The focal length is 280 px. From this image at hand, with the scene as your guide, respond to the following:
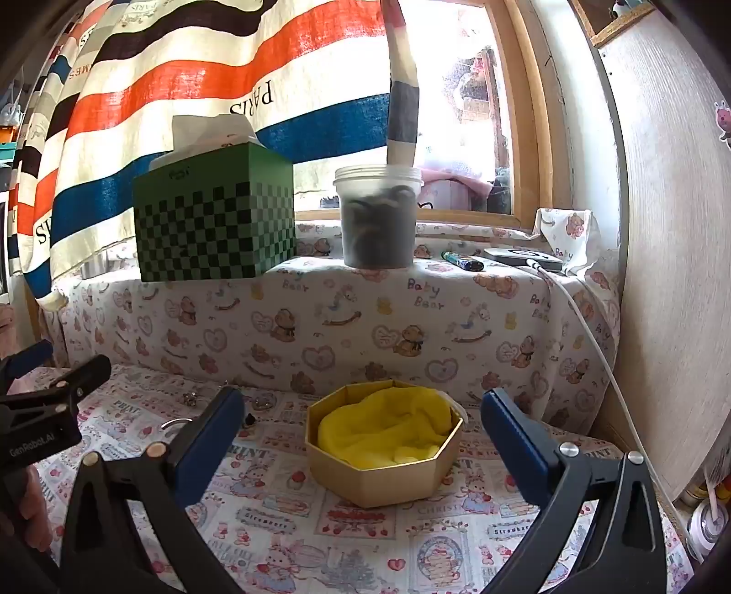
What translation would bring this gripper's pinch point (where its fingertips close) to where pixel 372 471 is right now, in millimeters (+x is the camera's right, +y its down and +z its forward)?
(4, 65, 23)

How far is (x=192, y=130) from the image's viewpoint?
252 mm

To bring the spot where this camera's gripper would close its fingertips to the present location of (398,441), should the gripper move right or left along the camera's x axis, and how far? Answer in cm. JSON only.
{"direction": "right", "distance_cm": 2.7}

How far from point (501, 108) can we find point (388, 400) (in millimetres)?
496

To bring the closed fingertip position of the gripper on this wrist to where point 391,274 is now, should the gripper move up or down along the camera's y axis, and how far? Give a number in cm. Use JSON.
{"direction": "up", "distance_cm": 6.9}

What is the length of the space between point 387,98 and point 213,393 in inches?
15.50

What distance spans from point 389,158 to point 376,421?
0.262 meters

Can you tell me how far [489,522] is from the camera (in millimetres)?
138

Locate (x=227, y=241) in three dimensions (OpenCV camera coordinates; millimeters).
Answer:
(-132, -64, 243)

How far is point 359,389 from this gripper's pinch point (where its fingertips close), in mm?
143

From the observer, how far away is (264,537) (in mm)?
131

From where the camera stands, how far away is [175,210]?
23.4 cm

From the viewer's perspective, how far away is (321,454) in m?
0.171

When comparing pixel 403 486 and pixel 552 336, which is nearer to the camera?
pixel 403 486

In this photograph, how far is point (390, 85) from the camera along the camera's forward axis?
21.6cm

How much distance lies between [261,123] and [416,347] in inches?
13.80

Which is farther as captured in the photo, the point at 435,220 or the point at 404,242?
the point at 435,220

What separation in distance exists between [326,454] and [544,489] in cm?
14.7

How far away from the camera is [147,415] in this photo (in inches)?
9.06

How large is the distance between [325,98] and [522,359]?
0.368m

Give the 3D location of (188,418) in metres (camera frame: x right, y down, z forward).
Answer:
(-0.192, 0.121, 0.245)

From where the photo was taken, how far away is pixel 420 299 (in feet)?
0.858

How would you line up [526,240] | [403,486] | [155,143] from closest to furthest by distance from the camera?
[403,486]
[155,143]
[526,240]

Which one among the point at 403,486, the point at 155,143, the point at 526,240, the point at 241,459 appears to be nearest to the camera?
the point at 403,486

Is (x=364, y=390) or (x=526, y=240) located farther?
(x=526, y=240)

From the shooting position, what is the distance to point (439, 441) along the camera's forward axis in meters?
0.203

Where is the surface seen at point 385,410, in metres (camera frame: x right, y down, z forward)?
(0.021, 0.097, 0.254)
